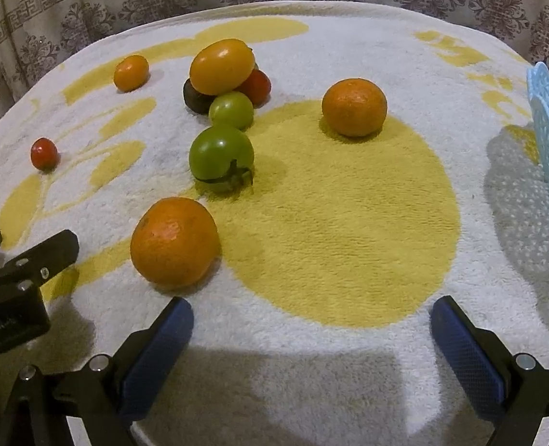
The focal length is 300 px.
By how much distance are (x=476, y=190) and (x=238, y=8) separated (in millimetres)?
433

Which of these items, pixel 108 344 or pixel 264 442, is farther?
pixel 108 344

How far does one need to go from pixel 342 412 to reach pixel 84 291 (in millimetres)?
136

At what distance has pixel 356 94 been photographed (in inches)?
6.08

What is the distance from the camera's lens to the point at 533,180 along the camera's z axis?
12.8 cm

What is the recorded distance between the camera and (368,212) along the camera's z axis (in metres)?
0.138

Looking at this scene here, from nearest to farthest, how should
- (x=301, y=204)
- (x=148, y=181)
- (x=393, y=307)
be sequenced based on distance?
(x=393, y=307) → (x=301, y=204) → (x=148, y=181)

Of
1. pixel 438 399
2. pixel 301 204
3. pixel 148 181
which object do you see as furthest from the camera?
pixel 148 181

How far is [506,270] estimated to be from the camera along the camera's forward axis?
0.341 feet

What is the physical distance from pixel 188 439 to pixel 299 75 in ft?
0.838

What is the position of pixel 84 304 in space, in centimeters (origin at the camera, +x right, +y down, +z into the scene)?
(-10.1, 4.2, 12.7)

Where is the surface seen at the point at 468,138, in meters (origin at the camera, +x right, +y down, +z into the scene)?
(0.127, -0.056, 0.159)

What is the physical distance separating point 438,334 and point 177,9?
2.011 ft

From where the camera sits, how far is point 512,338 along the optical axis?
0.086m

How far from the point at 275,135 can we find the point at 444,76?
165 mm

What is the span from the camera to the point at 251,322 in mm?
115

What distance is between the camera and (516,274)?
101mm

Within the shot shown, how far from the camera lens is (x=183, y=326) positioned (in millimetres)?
106

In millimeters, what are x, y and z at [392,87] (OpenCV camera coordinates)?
(91, -108, 203)

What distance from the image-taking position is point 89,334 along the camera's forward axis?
0.387 ft

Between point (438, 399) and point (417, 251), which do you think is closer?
point (438, 399)

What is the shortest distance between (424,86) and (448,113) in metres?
0.040

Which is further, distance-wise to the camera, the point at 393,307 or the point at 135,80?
the point at 135,80
